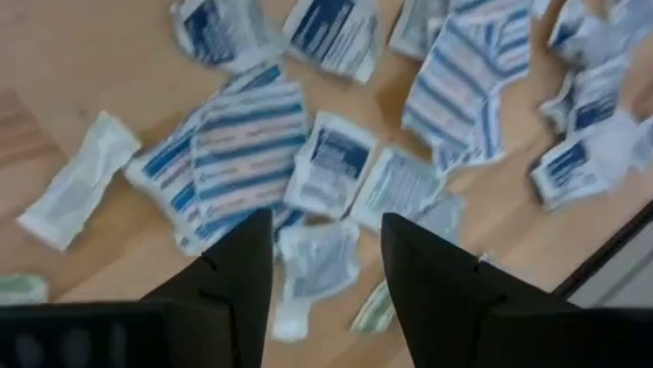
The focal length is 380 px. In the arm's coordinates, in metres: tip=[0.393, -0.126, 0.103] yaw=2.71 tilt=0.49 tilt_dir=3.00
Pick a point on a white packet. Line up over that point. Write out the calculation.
White packet: at (57, 214)
Spot straight below the gripper: (241, 170)
Gap right in the picture ≈ -0.078 m
Gap up in the picture ≈ -0.013 m
Picture right, in the arm's axes = (cos(yaw), sin(yaw)) = (cos(2.71), sin(2.71)) = (-0.908, 0.418)
Picture up, in the arm's axes = (-sin(yaw), cos(yaw)) = (-0.418, -0.908)
Move = gap right × picture right + gap up × picture up = -0.078 × (-0.908, 0.418) + (-0.013) × (-0.418, -0.908) = (0.076, -0.021) m
New position = tip + move = (0.393, -0.126) + (0.076, -0.021) = (0.469, -0.147) m
Distance to move = √(0.076² + (-0.021)²) = 0.079 m
Already lined up (within 0.02 m)? 0.079 ≥ 0.02, so no
